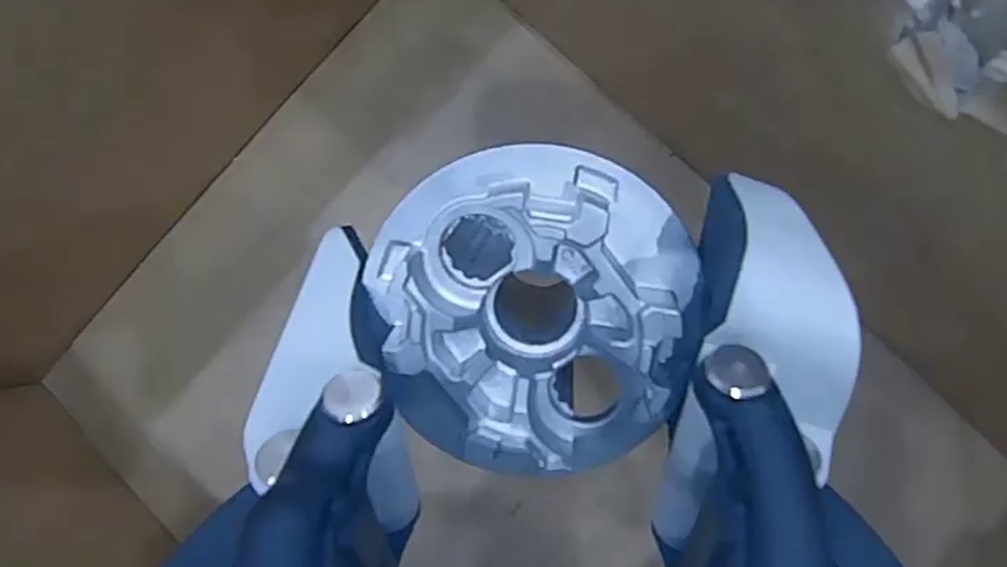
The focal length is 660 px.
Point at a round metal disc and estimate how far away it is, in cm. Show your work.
Position in the image: (534, 354)
Edges: (497, 471), (551, 143)
Span in the image = √((551 − 497)² + (471 − 143)²) = 332 px
Real span ≈ 5.5 cm
Depth = focal length × real span ÷ span in the image = 660 × 5.5 ÷ 332 = 10.9 cm
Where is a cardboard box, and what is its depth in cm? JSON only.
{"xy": [93, 0], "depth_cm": 15.0}
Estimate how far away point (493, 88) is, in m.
0.234
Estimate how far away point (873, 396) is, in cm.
21.4
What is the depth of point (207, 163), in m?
0.227
